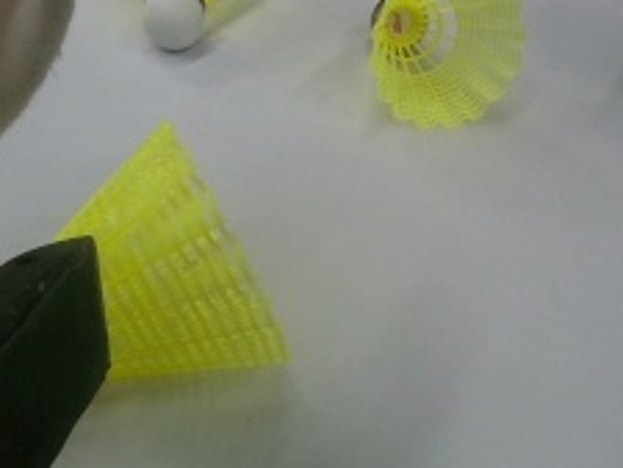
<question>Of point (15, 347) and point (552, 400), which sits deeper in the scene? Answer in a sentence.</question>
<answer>Point (552, 400) lies farther out.</answer>
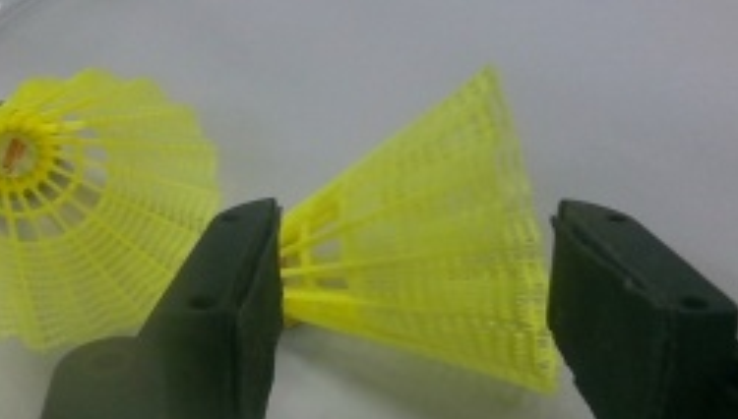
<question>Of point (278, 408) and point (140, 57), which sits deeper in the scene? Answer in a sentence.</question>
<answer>Point (140, 57) lies farther out.</answer>
